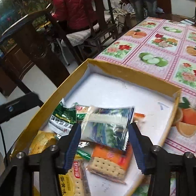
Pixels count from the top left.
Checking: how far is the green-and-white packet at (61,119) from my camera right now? 20.6 centimeters
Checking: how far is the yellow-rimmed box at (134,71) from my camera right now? 22.0 centimeters
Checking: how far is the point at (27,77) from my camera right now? 219.8 centimeters
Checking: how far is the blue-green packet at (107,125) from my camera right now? 17.5 centimeters
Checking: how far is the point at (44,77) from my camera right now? 187.2 centimeters
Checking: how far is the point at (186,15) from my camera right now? 121.1 centimeters
